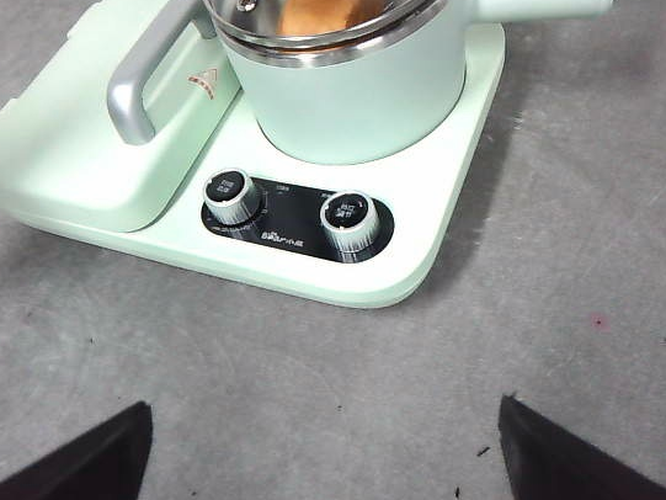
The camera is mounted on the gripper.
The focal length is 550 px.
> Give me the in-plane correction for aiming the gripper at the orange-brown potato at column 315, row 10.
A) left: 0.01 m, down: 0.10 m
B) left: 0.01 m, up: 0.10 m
B) left: 0.01 m, up: 0.10 m
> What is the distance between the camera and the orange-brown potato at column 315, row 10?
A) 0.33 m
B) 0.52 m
A) 0.33 m
